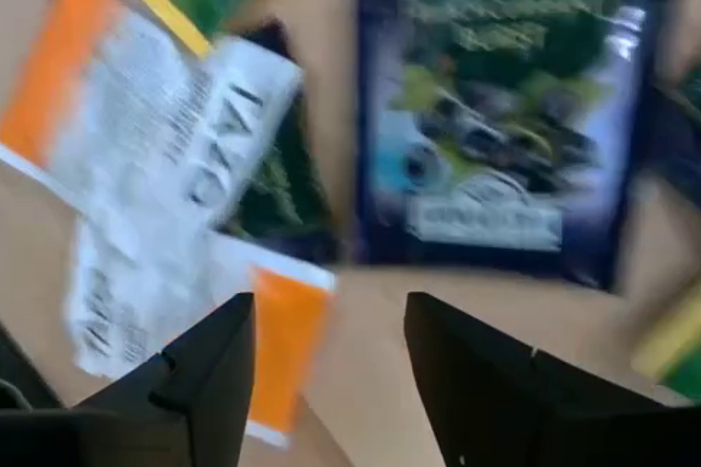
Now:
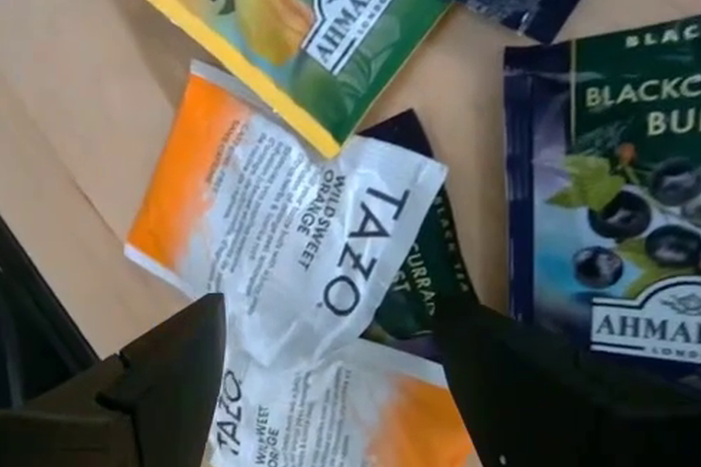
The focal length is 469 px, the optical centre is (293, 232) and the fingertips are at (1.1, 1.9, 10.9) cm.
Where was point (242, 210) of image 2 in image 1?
[112, 103]
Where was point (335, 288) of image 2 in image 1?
[201, 182]
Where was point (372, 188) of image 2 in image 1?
[237, 87]
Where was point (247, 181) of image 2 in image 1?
[119, 75]
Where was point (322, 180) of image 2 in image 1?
[191, 77]
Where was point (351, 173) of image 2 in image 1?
[219, 72]
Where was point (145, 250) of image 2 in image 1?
[10, 145]
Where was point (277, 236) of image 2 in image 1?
[147, 130]
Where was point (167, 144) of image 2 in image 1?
[40, 36]
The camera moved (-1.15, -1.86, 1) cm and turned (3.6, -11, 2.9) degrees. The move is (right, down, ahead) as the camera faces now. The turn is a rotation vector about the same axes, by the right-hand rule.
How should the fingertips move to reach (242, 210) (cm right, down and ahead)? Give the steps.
Match in image 1: (112, 103)
Lens distortion: small
With the camera's turn undone = (112, 103) rotated by (-3.6, 11, -2.9) degrees = (206, 147)
Disparity in y = 147 - 210 = -63 px
Pixels from centre = 147 - 232 = -85 px
Depth = (focal length × move down - pixels from centre × move ahead) / disparity = (469 × (-1.86) - (-85) × 1) / (-63) = (-872.34 - (-85)) / (-63) = -787.34 / (-63) = 12.5 cm
Right of the camera = (x - centre x) × depth / focal length = (242 - 293) × 12.5 / 469 = -1.4 cm
Down from the camera = (y - centre y) × depth / focal length = (210 - 232) × 12.5 / 469 = -0.6 cm
From the fingertips = (right, down, depth) - fingertips = (-1.4, -0.6, 12.5) - (1.1, 1.9, 10.9) = (-2.5, -2.5, 1.6) cm
Would closing now pinch that exact spot? no
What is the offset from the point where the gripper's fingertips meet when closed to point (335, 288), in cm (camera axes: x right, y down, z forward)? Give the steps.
Match in image 1: (201, 182)
Lens distortion: small
With the camera's turn undone = (201, 182) rotated by (-3.6, 11, -2.9) degrees = (291, 215)
Disparity in y = 215 - 288 = -73 px
Pixels from centre = 215 - 232 = -17 px
Depth = (focal length × move down - pixels from centre × move ahead) / disparity = (469 × (-1.86) - (-17) × 1) / (-73) = (-872.34 - (-17)) / (-73) = -855.34 / (-73) = 11.7 cm
Right of the camera = (x - centre x) × depth / focal length = (335 - 293) × 11.7 / 469 = 1.0 cm
Down from the camera = (y - centre y) × depth / focal length = (288 - 232) × 11.7 / 469 = 1.4 cm
From the fingertips = (right, down, depth) - fingertips = (1.0, 1.4, 11.7) - (1.1, 1.9, 10.9) = (-0.1, -0.5, 0.8) cm
Would closing now pinch that exact spot? maybe
